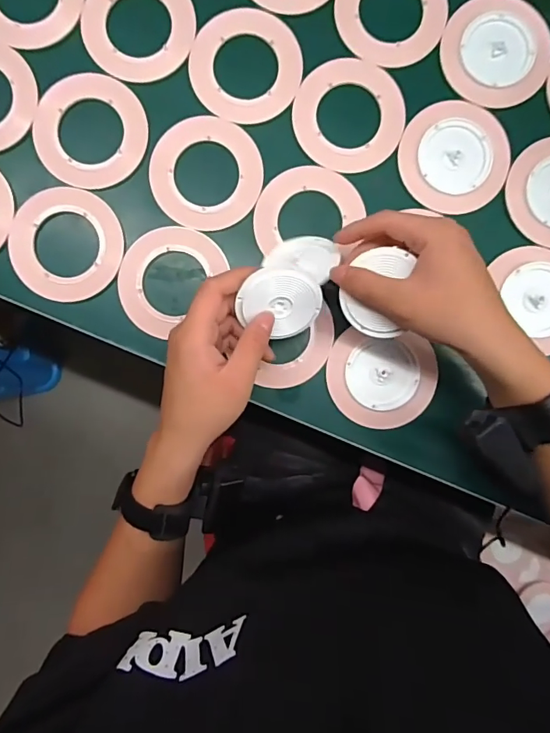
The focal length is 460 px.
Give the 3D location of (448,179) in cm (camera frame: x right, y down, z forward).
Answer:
(16.0, -17.2, 42.5)

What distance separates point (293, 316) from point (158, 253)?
14.9cm

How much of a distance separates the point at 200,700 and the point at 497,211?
0.45 metres

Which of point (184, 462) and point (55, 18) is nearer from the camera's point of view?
point (184, 462)

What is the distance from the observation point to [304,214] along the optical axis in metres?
0.43

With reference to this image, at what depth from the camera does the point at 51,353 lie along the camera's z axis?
1.10 metres

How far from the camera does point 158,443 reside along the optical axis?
355 mm

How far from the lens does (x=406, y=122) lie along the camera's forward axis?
42.6 centimetres

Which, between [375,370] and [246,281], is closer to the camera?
[246,281]

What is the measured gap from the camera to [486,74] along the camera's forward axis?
0.42 m

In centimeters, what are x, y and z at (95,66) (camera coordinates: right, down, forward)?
(-16.4, -27.4, 42.1)

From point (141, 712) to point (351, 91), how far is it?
0.49m

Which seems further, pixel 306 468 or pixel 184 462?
pixel 306 468

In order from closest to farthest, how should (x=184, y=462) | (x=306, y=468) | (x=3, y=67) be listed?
(x=184, y=462) → (x=3, y=67) → (x=306, y=468)

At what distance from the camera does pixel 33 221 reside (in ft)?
1.38

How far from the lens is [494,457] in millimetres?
316

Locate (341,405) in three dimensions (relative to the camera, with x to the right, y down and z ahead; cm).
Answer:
(6.2, 3.7, 43.0)

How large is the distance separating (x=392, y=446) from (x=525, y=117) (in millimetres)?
328

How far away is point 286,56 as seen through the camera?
42.3cm

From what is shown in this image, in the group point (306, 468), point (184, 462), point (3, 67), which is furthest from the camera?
point (306, 468)

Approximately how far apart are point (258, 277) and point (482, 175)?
242mm

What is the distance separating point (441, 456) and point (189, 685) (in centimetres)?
28.2

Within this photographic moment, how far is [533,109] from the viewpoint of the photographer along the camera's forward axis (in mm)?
427
